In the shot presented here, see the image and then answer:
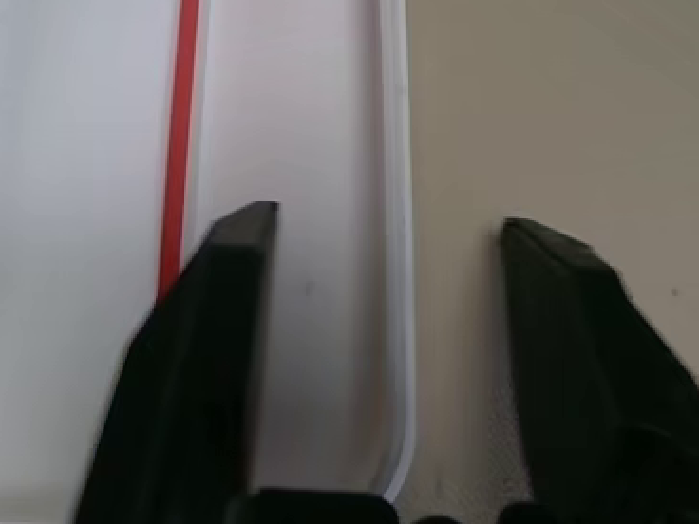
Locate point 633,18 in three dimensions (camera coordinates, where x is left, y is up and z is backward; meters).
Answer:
(-0.053, 0.046, -0.138)

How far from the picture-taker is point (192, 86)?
13.5 centimetres

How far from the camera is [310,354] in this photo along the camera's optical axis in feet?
0.398

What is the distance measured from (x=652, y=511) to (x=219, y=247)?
59 mm

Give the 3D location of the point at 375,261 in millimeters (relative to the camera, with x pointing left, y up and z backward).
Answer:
(-4, 0, -125)

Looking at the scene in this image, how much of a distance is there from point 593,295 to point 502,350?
1.23 inches

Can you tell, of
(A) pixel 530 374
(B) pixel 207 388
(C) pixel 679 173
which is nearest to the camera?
(B) pixel 207 388

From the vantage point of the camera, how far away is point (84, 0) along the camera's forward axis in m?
0.139

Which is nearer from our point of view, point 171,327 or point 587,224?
point 171,327

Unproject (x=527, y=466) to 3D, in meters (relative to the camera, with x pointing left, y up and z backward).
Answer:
(-0.025, -0.028, -0.107)

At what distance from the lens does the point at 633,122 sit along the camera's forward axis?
0.132 metres

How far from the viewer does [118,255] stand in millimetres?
125

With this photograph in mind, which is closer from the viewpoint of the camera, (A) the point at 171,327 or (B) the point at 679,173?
(A) the point at 171,327

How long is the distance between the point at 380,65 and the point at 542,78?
3.0cm

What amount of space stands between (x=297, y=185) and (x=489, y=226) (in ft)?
0.110

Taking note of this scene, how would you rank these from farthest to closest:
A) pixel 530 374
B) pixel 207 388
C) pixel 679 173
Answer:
pixel 679 173 → pixel 530 374 → pixel 207 388

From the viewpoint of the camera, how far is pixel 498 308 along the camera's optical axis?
0.125 m

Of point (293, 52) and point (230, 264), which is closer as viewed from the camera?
point (230, 264)

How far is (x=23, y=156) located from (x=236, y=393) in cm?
7.5

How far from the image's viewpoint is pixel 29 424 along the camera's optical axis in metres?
0.118

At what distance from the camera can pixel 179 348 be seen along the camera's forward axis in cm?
8.3

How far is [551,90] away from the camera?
13.5cm
